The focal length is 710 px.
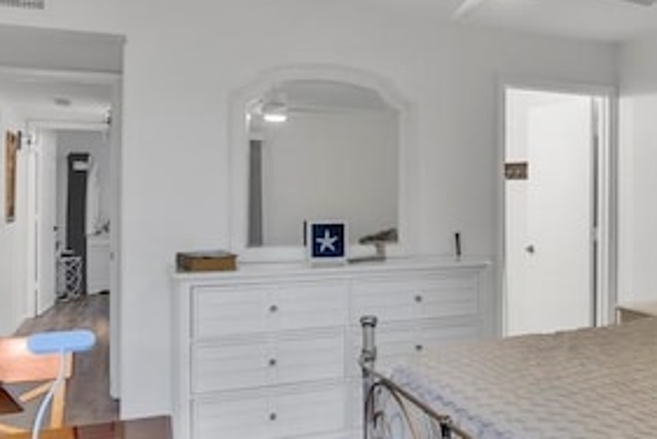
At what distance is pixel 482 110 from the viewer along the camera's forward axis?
4283 millimetres

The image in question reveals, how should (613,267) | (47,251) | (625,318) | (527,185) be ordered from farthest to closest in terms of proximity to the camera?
(47,251) → (527,185) → (613,267) → (625,318)

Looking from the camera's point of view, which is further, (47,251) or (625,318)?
(47,251)

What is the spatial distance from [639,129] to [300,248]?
2300 mm

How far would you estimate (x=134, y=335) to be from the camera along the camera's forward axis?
3.81 metres

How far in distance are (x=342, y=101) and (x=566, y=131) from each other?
184cm

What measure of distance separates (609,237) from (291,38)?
243 cm

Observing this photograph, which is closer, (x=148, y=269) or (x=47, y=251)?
(x=148, y=269)

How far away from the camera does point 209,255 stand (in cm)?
372

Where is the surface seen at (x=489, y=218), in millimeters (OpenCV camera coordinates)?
(1008, -8, 4301)

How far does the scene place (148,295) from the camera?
3.82 metres

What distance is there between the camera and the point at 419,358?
2387 mm

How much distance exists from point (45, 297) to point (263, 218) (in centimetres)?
552

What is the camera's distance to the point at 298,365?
367 centimetres

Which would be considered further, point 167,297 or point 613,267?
point 613,267

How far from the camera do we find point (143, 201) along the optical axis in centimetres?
380

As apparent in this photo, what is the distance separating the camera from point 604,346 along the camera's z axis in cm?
237

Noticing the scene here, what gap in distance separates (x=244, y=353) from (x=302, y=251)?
2.26 ft

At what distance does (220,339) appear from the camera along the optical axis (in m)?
3.57

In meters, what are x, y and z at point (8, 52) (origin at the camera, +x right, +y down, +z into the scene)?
(-1.68, -0.92, 4.30)

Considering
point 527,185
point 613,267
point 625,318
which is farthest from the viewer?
point 527,185

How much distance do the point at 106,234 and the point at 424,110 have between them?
6.40 metres

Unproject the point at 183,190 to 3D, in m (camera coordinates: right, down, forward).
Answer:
(-0.69, -0.16, 3.85)
